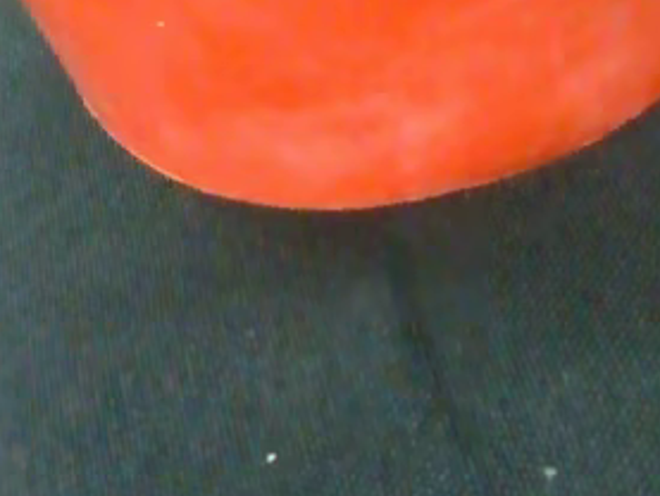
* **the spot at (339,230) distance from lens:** 0.163 metres
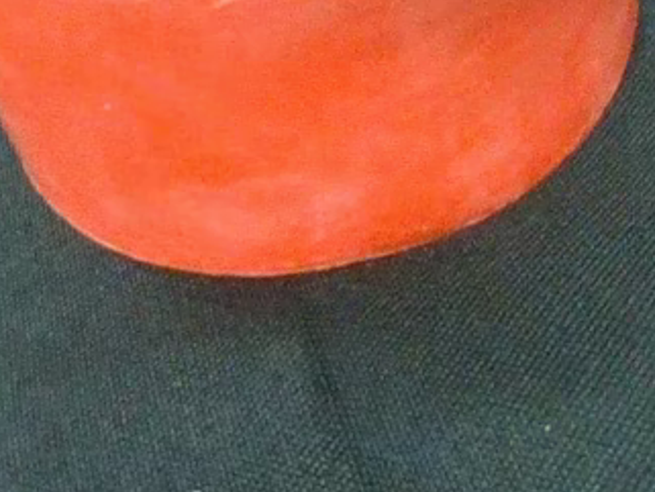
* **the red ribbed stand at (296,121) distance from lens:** 0.139 metres
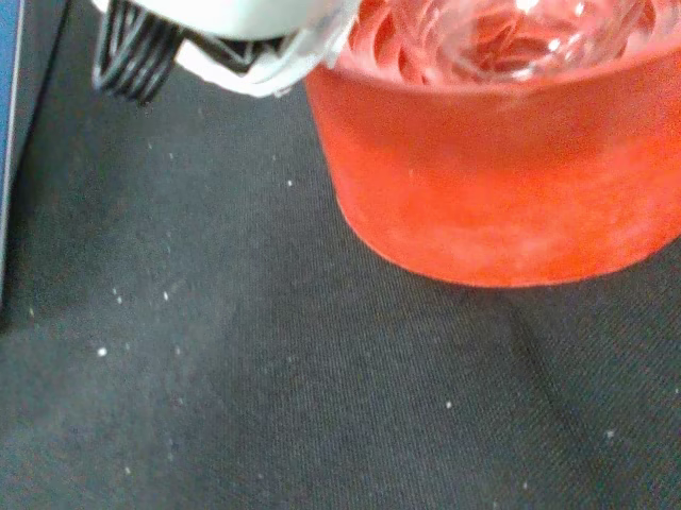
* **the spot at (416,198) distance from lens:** 0.131 metres
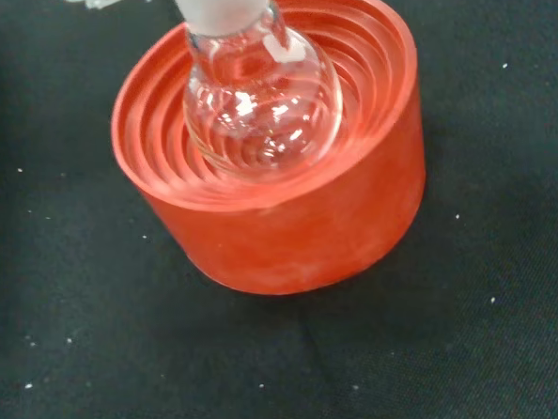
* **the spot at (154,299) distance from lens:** 0.200 metres
